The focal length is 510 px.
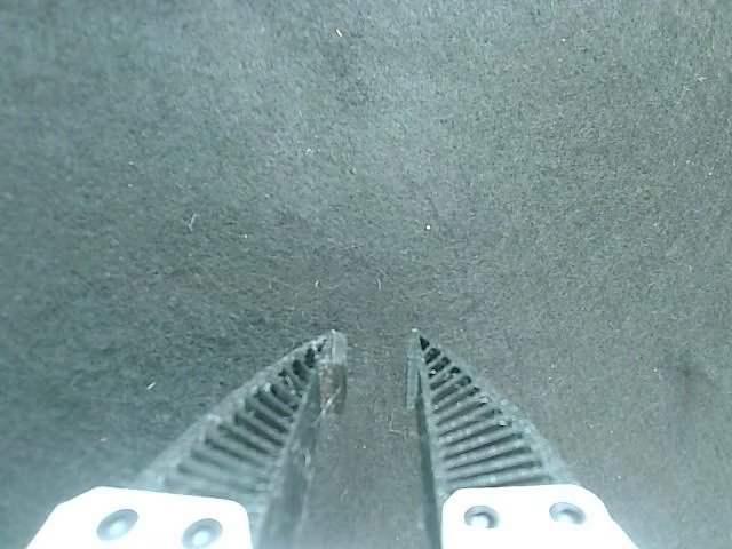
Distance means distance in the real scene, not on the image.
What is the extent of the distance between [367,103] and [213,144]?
45 mm

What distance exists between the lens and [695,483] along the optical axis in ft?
0.531

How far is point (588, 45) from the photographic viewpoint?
0.168 metres

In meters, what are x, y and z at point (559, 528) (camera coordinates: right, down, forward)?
(0.026, 0.036, 0.074)

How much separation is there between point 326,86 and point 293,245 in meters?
0.046

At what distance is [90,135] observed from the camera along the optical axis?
129 mm

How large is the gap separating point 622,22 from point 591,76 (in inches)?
0.96

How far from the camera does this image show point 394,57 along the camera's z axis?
0.496ft

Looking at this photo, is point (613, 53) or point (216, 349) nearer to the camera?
point (216, 349)

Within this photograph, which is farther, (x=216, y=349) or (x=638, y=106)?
(x=638, y=106)

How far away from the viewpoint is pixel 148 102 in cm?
13.3

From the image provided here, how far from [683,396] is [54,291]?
0.596 ft

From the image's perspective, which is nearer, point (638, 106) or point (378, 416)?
point (378, 416)

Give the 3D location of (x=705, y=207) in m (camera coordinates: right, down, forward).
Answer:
(0.109, -0.023, 0.174)

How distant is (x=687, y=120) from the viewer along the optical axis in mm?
176

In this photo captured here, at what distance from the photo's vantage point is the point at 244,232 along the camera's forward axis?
0.444ft

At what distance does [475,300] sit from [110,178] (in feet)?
0.334

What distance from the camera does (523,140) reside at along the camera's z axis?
159 mm

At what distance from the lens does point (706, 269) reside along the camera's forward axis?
17.1 centimetres

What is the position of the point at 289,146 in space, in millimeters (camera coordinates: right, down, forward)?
(-24, -35, 141)

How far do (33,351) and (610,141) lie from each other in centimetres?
17.3
